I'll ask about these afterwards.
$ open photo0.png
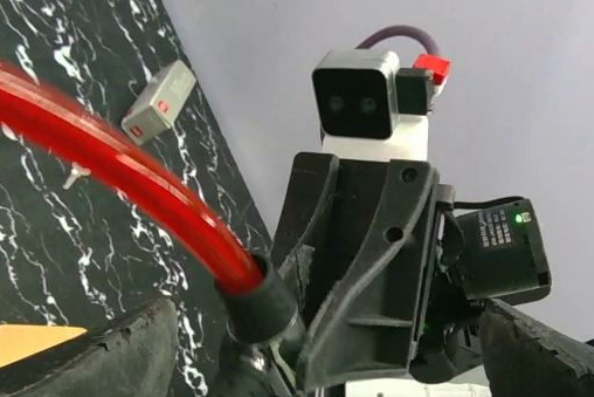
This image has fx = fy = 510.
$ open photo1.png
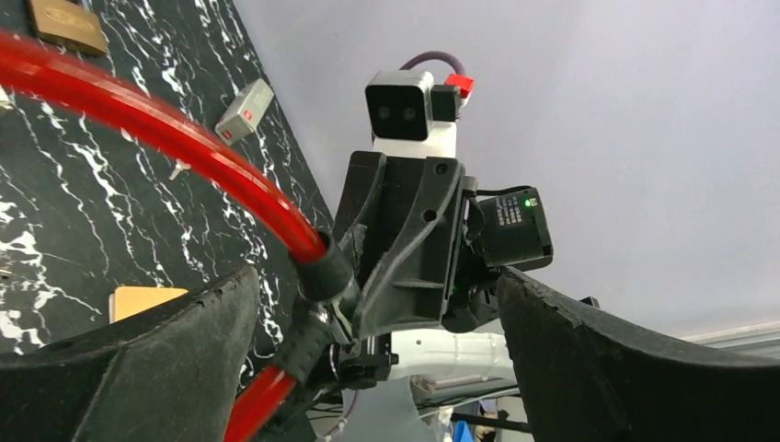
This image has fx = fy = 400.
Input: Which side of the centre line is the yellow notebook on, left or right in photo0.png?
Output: Left.
